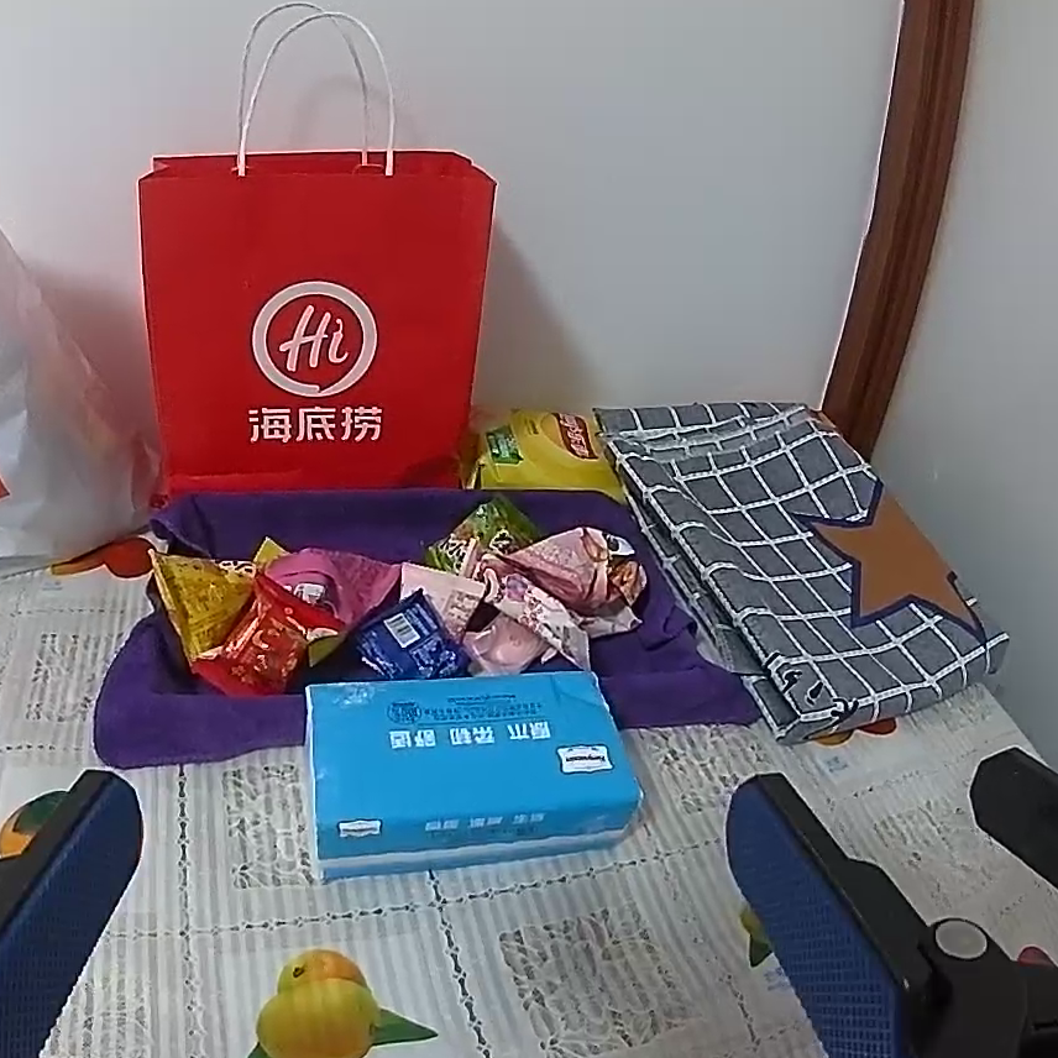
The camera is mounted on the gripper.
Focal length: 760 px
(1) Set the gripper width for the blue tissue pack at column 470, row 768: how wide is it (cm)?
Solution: For the blue tissue pack at column 470, row 768, the width is 9.3 cm.
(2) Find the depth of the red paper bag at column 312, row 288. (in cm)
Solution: The range from the camera to the red paper bag at column 312, row 288 is 47.1 cm.
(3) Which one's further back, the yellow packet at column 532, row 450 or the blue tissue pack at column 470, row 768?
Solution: Comparing the blue tissue pack at column 470, row 768 and the yellow packet at column 532, row 450, the more distant object is the yellow packet.
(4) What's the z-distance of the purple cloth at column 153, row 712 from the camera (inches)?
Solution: The purple cloth at column 153, row 712 sits 15.2 in from the camera.
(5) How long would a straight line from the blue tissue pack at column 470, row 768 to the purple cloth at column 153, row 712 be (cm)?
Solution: Measured point to point, the blue tissue pack at column 470, row 768 and the purple cloth at column 153, row 712 are 17.3 cm apart.
